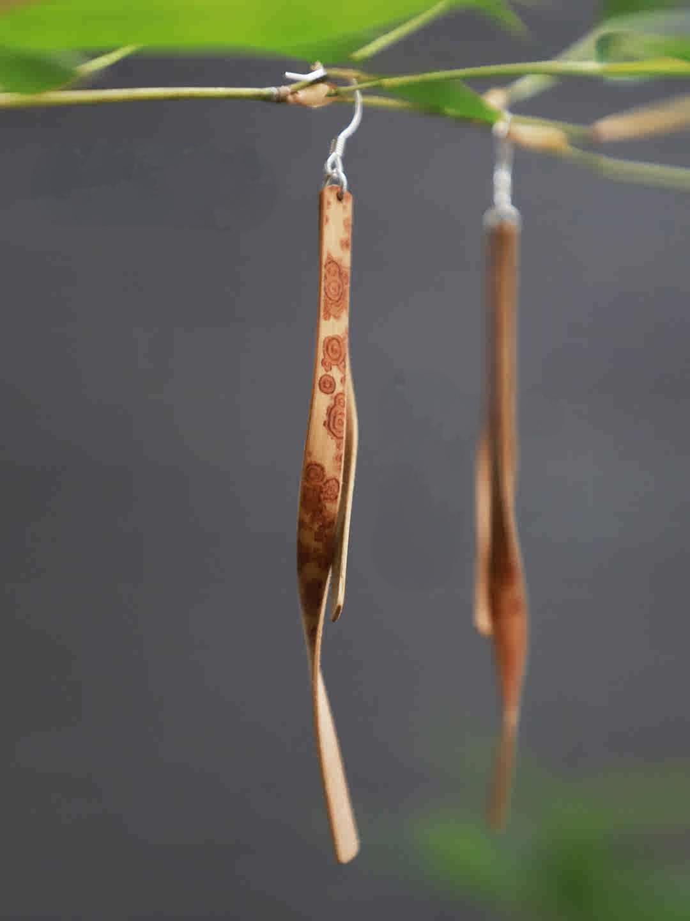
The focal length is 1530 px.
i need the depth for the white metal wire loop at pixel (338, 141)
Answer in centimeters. approx. 24.2 centimeters
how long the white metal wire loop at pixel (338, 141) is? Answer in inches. approx. 0.8 inches
